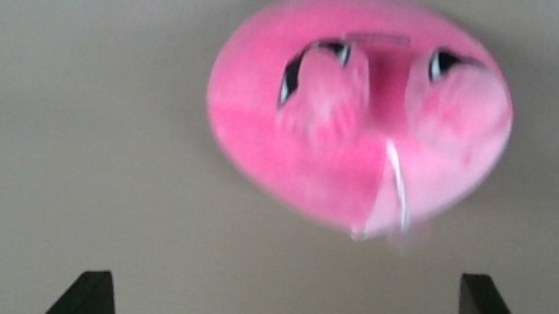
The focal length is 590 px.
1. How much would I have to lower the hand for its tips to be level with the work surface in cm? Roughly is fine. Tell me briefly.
The drop is 28 cm.
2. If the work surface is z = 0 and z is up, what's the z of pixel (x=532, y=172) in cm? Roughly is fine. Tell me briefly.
It's 0 cm up.
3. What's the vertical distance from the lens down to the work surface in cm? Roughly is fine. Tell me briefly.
The camera is at 44 cm.
